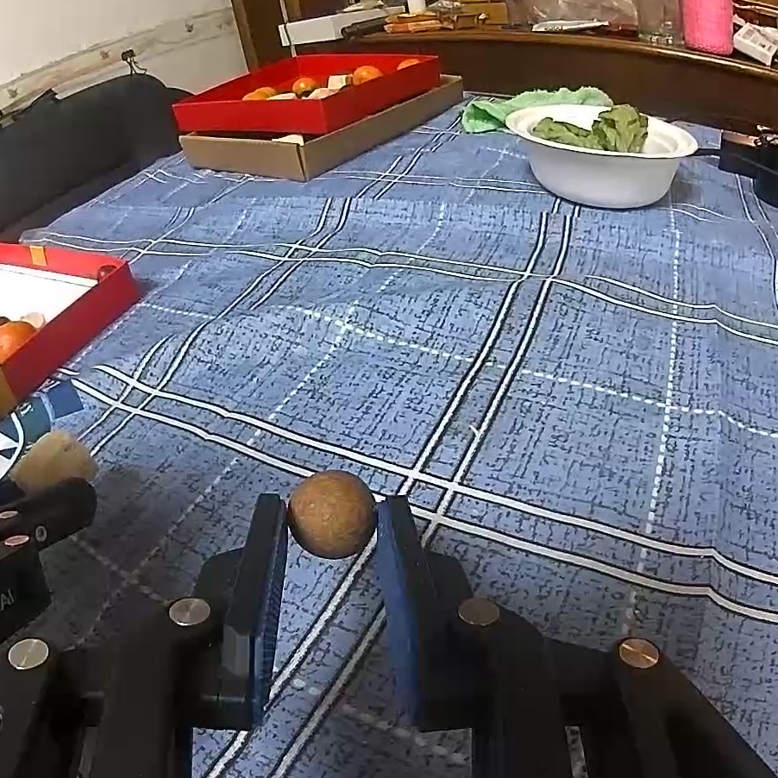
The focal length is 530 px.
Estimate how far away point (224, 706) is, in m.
0.06
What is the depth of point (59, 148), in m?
1.10
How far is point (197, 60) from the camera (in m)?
1.41
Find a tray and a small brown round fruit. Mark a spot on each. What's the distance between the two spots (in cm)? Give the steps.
Tray: at (217, 109), depth ~ 51.1 cm
Small brown round fruit: at (328, 507), depth ~ 11.4 cm
Difference in the image plane ~ 34.8 cm
Depth difference = 51.1 - 11.4 = 39.7 cm
Distance = sqrt(difference in the image plane**2 + depth difference**2) = sqrt(34.8**2 + 39.7**2) = 52.8 cm
